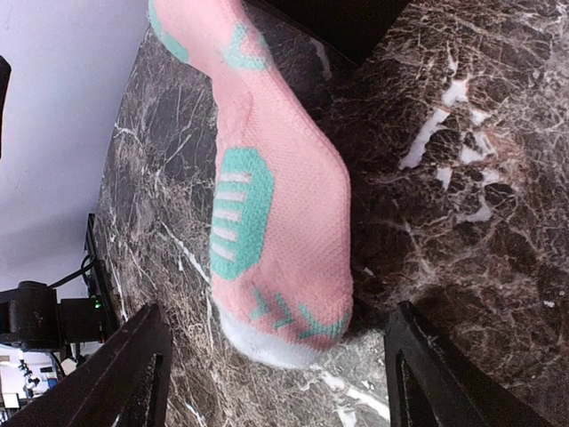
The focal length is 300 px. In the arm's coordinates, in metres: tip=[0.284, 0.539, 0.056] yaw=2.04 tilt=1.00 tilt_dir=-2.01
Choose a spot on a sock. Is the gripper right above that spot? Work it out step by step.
Sock: at (279, 237)
Spot straight below the gripper: (311, 315)
Gap right in the picture ≈ -0.013 m
Gap up in the picture ≈ 0.025 m
Picture right, in the arm's axes = (cos(yaw), sin(yaw)) = (cos(2.04), sin(2.04)) = (-0.452, 0.892)
Picture up, in the arm's axes = (-sin(yaw), cos(yaw)) = (-0.892, -0.452)
Move = gap right × picture right + gap up × picture up = -0.013 × (-0.452, 0.892) + 0.025 × (-0.892, -0.452) = (-0.016, -0.023) m
New position = tip + move = (0.284, 0.539) + (-0.016, -0.023) = (0.268, 0.516) m
Distance to move = √((-0.016)² + (-0.023)²) = 0.028 m
Lined up (within 0.02 m)? 0.028 ≥ 0.02, so no
